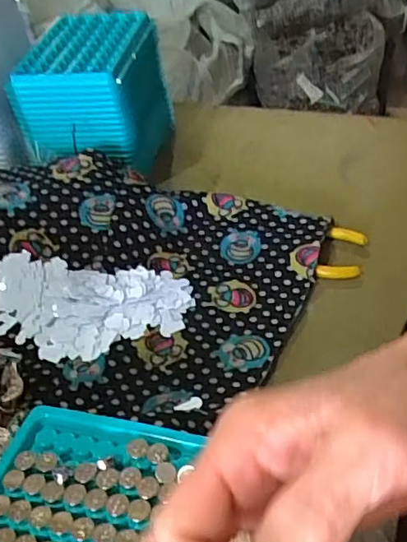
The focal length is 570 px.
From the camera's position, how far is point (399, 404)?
164 millimetres

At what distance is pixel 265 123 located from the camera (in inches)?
24.02

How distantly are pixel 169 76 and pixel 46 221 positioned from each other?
123.5 cm

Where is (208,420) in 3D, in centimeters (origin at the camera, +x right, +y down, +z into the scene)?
(0.3, 8.7, 32.1)

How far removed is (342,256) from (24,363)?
24.8 centimetres

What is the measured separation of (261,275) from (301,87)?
4.147 feet

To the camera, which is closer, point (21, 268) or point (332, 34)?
point (21, 268)

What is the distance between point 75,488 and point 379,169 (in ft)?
1.287

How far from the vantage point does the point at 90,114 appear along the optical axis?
48.4 centimetres

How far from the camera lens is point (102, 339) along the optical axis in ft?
1.256

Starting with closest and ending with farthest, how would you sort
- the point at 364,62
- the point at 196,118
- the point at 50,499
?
1. the point at 50,499
2. the point at 196,118
3. the point at 364,62

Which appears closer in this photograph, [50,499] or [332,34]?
[50,499]

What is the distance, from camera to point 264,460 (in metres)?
0.171

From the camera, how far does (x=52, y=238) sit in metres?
0.436

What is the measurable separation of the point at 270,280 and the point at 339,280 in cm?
5.2

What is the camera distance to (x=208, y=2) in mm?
1821

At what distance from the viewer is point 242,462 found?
171 millimetres

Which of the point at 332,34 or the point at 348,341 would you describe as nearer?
the point at 348,341

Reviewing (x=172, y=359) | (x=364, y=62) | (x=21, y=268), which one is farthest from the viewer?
(x=364, y=62)

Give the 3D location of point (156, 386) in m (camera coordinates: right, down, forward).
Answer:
(-0.030, 0.074, 0.356)

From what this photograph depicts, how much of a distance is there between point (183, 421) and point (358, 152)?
0.341 meters

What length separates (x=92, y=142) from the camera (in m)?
0.502

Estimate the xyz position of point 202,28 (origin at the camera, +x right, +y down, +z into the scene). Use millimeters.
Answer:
(1, -688, 1777)
